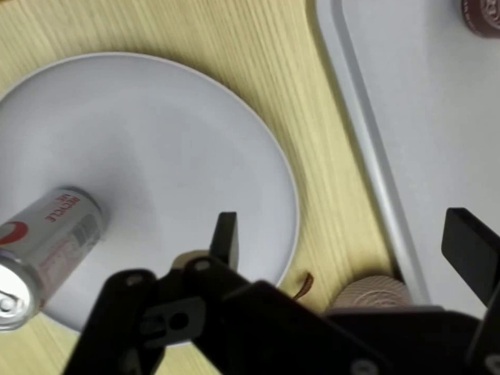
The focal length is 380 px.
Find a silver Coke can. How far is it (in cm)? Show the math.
Location: (50, 233)
Opposite edges: (0, 225), (52, 295)
Apparent size = sqrt((52 - 0)^2 + (295 - 225)^2) = 87 px
Real size: about 5.6 cm
Distance from the camera = focal length * real size / apparent size = 380 * 5.6 / 87 = 24.5 cm
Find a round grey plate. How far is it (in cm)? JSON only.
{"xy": [176, 129], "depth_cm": 30.1}
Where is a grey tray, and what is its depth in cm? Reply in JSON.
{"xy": [455, 129], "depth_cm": 31.0}
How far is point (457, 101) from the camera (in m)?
0.302
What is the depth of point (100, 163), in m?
0.309
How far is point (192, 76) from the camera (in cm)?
27.7
